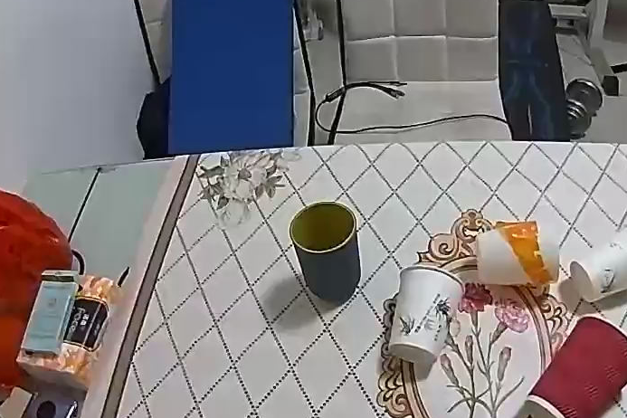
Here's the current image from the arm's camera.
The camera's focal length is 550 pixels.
1. If the hand sits mid-frame, which side of it, right or left, has less room to spare because of the red ribbed cup @ (581, 376)?
right
2. Starting at the middle of the photo, does the path to the orange-and-white cup @ (518, 252) head towards or away from the right border?
towards
3. Answer true or false: the orange-and-white cup @ (518, 252) is to the left of the dark green cup @ (326, 250).
false
4. Assuming grippers parked at each side edge of the image and the closer one picks things up, will the right gripper pick up the red ribbed cup @ (581, 376)?
yes
